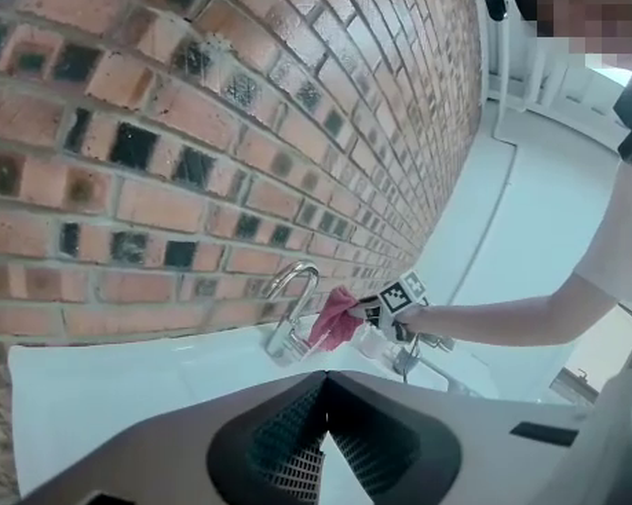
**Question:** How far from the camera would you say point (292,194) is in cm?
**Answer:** It's about 38.5 cm away.

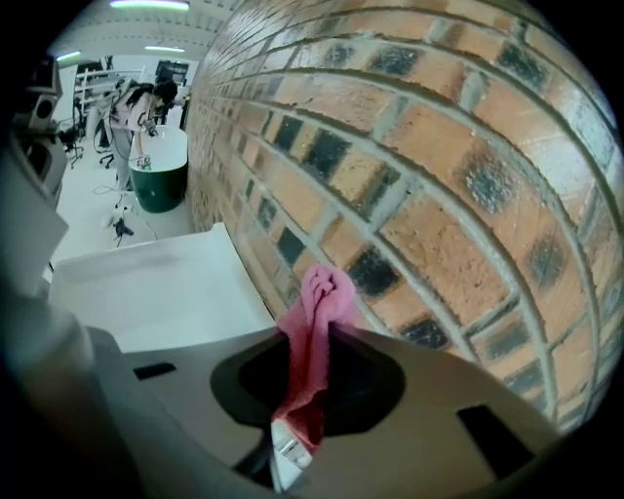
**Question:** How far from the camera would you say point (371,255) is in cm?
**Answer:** It's about 12.8 cm away.

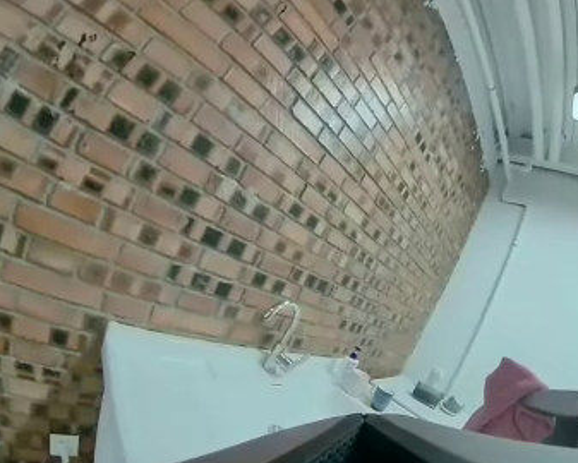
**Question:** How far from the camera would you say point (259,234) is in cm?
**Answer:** It's about 77.9 cm away.

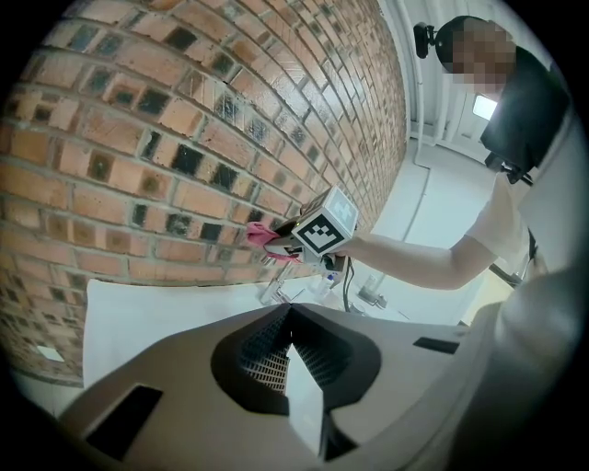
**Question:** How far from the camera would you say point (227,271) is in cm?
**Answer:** It's about 37.7 cm away.

